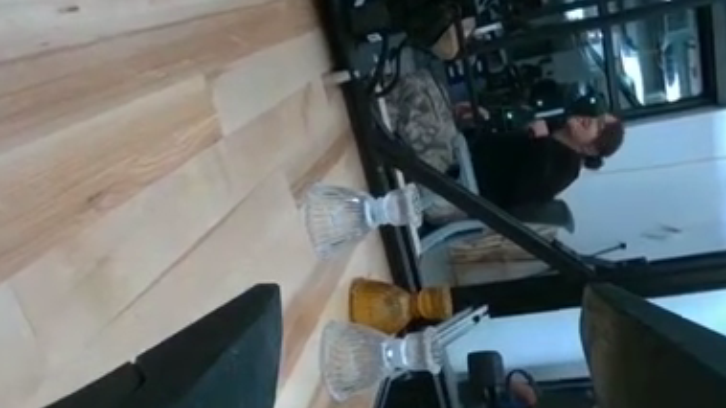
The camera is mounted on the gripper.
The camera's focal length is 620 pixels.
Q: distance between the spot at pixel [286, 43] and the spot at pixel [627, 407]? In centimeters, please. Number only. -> 53.8
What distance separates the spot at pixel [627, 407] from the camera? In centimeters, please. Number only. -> 8.9
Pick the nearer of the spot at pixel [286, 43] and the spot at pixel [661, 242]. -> spot at pixel [286, 43]
